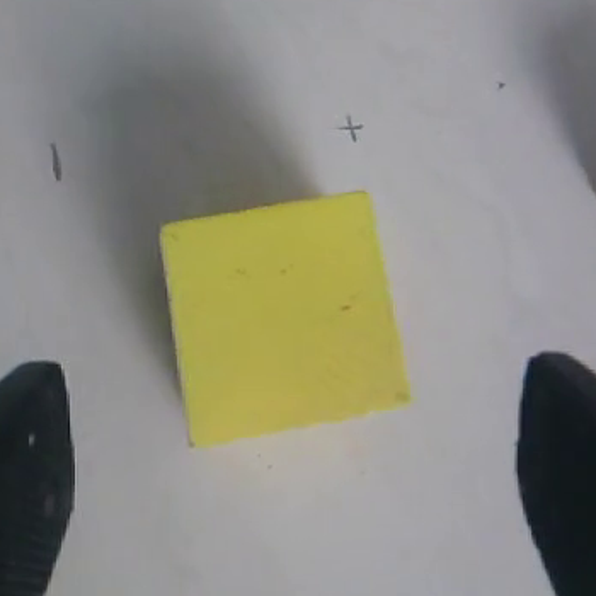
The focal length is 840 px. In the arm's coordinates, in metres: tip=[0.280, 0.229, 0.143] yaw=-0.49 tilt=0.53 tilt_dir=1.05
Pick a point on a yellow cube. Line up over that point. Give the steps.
Yellow cube: at (281, 309)
Spot straight below the gripper: (275, 382)
Gap right in the image ≈ 0.001 m
Gap up in the image ≈ 0.020 m
Image right, in the arm's axes = (cos(yaw), sin(yaw)) = (cos(-0.49), sin(-0.49)) = (0.882, -0.471)
Image up, in the arm's axes = (-sin(yaw), cos(yaw)) = (0.471, 0.882)
Move = gap right × image right + gap up × image up = 0.001 × (0.882, -0.471) + 0.020 × (0.471, 0.882) = (0.010, 0.017) m
New position = tip + move = (0.280, 0.229) + (0.010, 0.017) = (0.290, 0.246) m
Distance to move = √(0.010² + 0.017²) = 0.01972 m
Lined up before the move (within 0.02 m)? 0.01972 < 0.02, so yes
